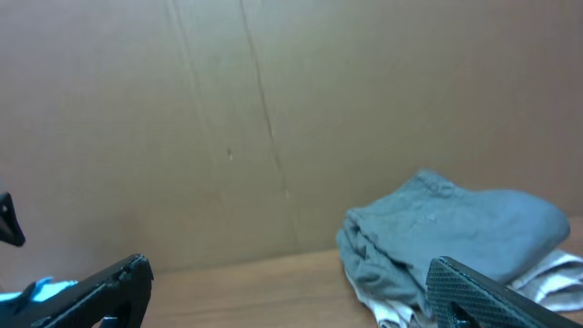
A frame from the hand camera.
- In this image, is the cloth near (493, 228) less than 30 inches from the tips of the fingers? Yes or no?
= Yes
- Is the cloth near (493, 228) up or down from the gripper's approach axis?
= Down
